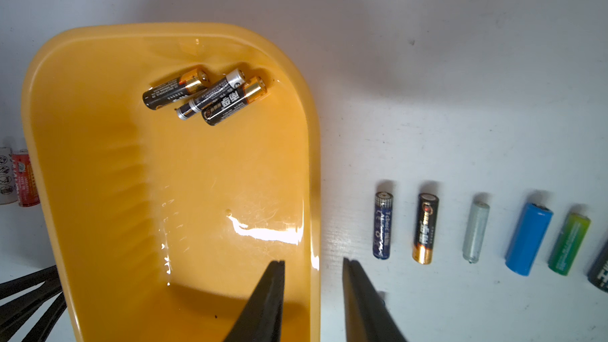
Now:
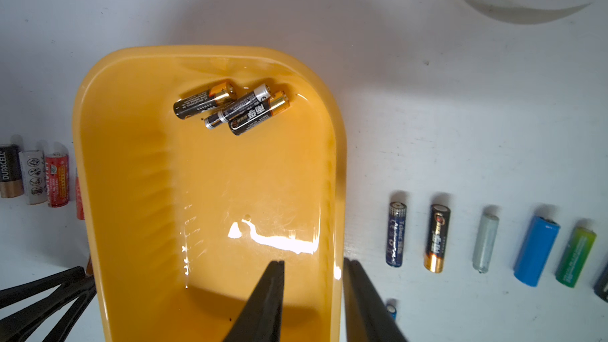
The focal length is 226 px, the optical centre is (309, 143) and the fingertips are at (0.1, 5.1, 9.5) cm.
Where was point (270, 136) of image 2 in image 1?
[247, 126]
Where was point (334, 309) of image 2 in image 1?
[313, 300]
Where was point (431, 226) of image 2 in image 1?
[419, 216]
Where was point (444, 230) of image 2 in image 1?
[432, 220]
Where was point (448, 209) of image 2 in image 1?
[437, 198]
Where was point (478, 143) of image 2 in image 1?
[467, 127]
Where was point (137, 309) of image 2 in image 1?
[112, 310]
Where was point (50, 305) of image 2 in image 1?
[30, 301]
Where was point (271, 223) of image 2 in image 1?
[253, 217]
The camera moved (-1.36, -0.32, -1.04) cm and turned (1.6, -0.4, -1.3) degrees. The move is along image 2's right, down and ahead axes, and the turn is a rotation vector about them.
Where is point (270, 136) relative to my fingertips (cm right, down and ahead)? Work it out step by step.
Same point in image 1: (247, 126)
Lens distortion: small
With the camera's turn undone = (247, 126) rotated by (-1.6, 0.4, 1.3) degrees = (249, 131)
Parallax in x = 249 - 270 = -21 px
Pixels from centre = 249 - 309 = -60 px
Depth = (focal length × move right - pixels from centre × move ahead) / parallax = (226 × (-1.36) - (-60) × (-1.04)) / (-21) = (-307.36 - 62.4) / (-21) = -369.76 / (-21) = 17.6 cm
Right of the camera = (x - centre x) × depth / focal length = (270 - 309) × 17.6 / 226 = -3.0 cm
Down from the camera = (y - centre y) × depth / focal length = (136 - 143) × 17.6 / 226 = -0.5 cm
Offset = (right, down, depth) - fingertips = (-3.0, -0.5, 17.6) - (0.1, 5.1, 9.5) = (-3.1, -5.6, 8.1) cm
Would the fingertips close on that exact spot? no
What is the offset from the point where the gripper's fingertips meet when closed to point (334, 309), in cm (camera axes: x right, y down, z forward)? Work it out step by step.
Same point in image 1: (313, 300)
Lens distortion: small
With the camera's turn undone = (313, 300) rotated by (-1.6, 0.4, 1.3) degrees = (311, 310)
Parallax in x = 311 - 334 = -23 px
Pixels from centre = 311 - 309 = 2 px
Depth = (focal length × move right - pixels from centre × move ahead) / parallax = (226 × (-1.36) - 2 × (-1.04)) / (-23) = (-307.36 - (-2.08)) / (-23) = -305.28 / (-23) = 13.3 cm
Right of the camera ≈ 1.5 cm
Down from the camera ≈ 9.1 cm
Offset = (right, down, depth) - fingertips = (1.5, 9.1, 13.3) - (0.1, 5.1, 9.5) = (1.4, 4.0, 3.8) cm
Would the fingertips close on that exact spot? no
